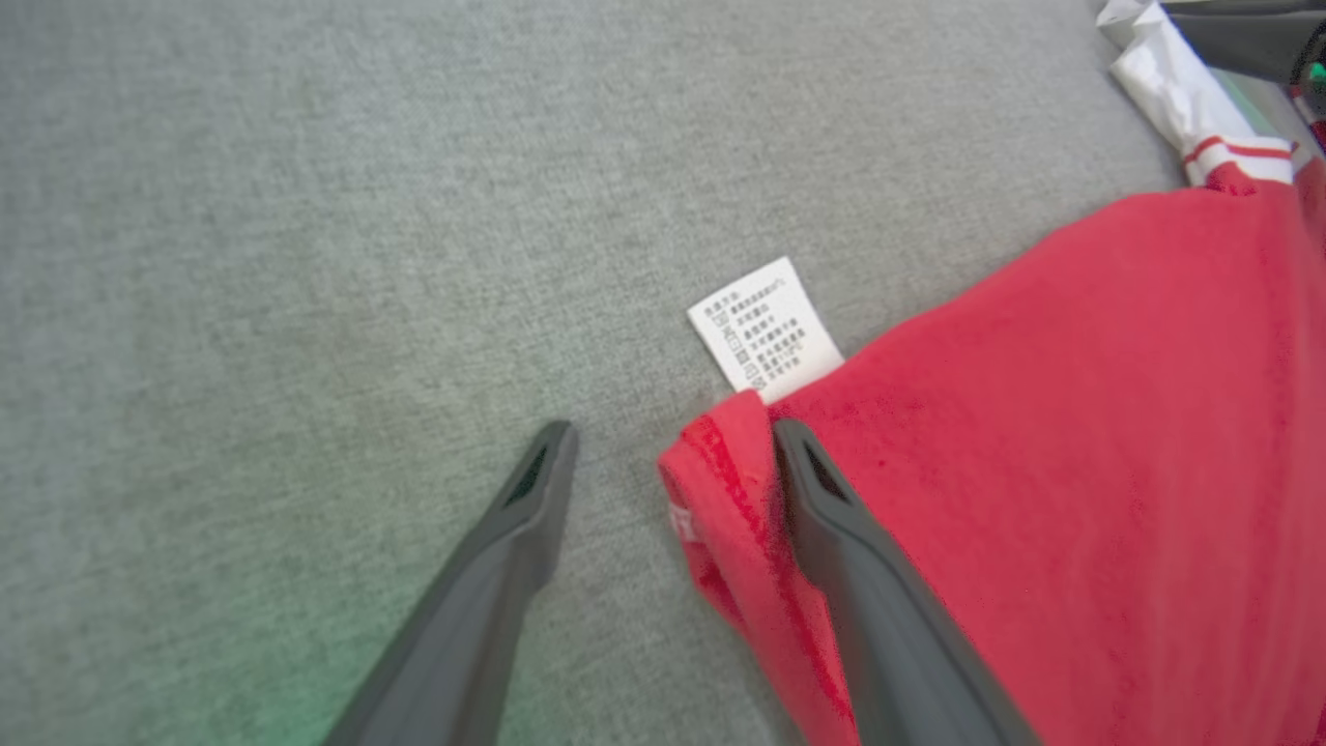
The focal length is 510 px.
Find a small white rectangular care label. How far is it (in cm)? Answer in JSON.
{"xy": [766, 330], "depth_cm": 11.0}
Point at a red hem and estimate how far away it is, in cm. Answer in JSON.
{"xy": [715, 487], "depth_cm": 8.6}
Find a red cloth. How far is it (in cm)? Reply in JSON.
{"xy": [1037, 466], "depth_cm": 11.7}
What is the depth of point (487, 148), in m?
0.103
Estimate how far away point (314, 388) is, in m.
0.083
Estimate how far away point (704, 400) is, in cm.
10.3
